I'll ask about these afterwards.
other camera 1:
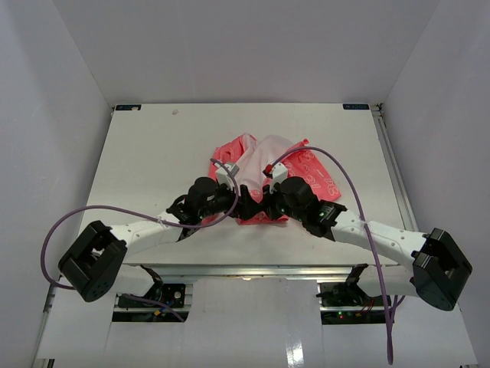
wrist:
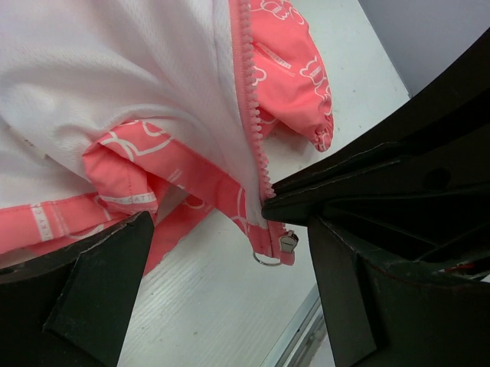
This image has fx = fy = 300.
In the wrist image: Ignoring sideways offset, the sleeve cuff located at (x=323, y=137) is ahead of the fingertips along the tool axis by 16 centimeters.
